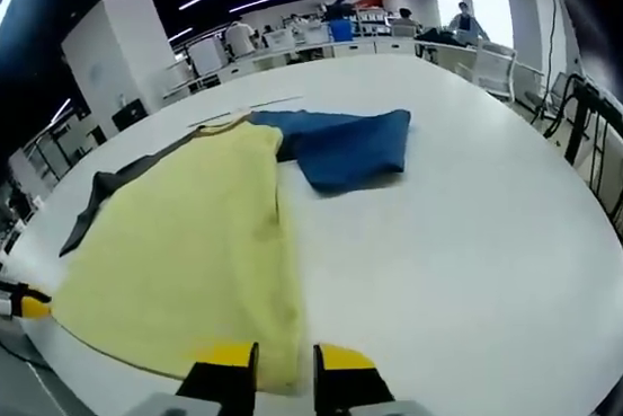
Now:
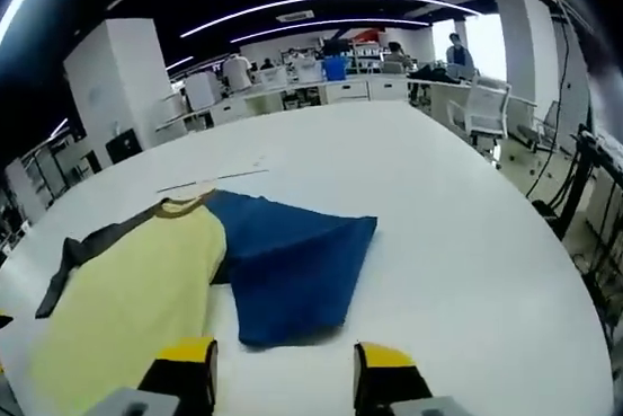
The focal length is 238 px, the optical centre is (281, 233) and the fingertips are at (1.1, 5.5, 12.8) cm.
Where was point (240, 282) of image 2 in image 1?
[304, 151]
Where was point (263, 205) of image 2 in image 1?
[306, 113]
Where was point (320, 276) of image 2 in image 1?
[376, 138]
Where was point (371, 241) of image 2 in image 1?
[408, 129]
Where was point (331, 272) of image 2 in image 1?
[384, 136]
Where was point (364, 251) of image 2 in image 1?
[406, 130]
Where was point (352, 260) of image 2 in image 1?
[398, 131]
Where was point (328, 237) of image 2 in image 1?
[374, 117]
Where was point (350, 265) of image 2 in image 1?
[398, 133]
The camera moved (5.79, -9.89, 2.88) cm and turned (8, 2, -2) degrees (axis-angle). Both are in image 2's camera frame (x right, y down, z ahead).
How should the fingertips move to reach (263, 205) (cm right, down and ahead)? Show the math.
In image 1: (306, 113)
Lens distortion: too large to triangulate
Depth ≈ 33.6 cm
Right of the camera = (x - centre x) * depth / focal length = (263 - 281) * 33.6 / 238 = -2.5 cm
Down from the camera = (y - centre y) * depth / focal length = (205 - 233) * 33.6 / 238 = -4.0 cm
From the fingertips = (right, down, depth) - fingertips = (-2.5, -4.0, 33.6) - (1.1, 5.5, 12.8) = (-3.6, -9.5, 20.8) cm
If I closed now, would that point be between the fingertips? no
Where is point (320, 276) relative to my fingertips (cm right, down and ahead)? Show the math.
In image 1: (376, 138)
Lens distortion: too large to triangulate
Depth ≈ 20.0 cm
Right of the camera = (x - centre x) * depth / focal length = (320 - 281) * 20.0 / 238 = 3.3 cm
Down from the camera = (y - centre y) * depth / focal length = (276 - 233) * 20.0 / 238 = 3.6 cm
From the fingertips = (right, down, depth) - fingertips = (3.3, 3.6, 20.0) - (1.1, 5.5, 12.8) = (2.2, -1.9, 7.2) cm
If I closed now, would that point be between the fingertips? no
